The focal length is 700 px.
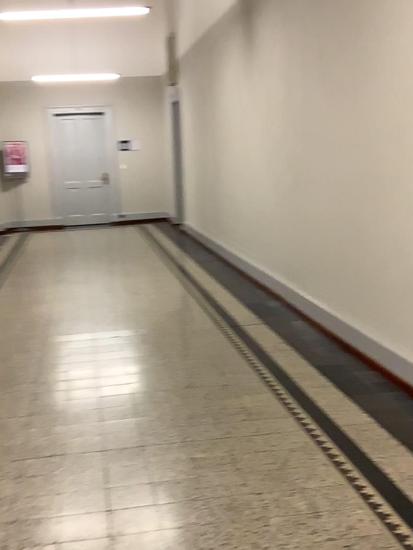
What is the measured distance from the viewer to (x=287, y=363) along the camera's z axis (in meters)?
4.62

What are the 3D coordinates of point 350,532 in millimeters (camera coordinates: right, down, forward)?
(537, 961, 2629)

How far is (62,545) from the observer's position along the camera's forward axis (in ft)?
8.46

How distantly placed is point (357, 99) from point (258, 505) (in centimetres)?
264

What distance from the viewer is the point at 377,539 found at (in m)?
2.58

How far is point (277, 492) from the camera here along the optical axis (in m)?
2.95

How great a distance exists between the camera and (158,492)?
2965 millimetres

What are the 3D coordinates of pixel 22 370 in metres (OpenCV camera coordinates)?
(-1.24, 0.65, 4.69)

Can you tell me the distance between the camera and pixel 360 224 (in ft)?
14.6

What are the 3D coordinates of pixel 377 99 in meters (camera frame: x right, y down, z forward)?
(0.98, -1.01, 4.10)

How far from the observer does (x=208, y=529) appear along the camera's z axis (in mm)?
2671

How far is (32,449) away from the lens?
135 inches

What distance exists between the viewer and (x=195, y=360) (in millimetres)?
4784
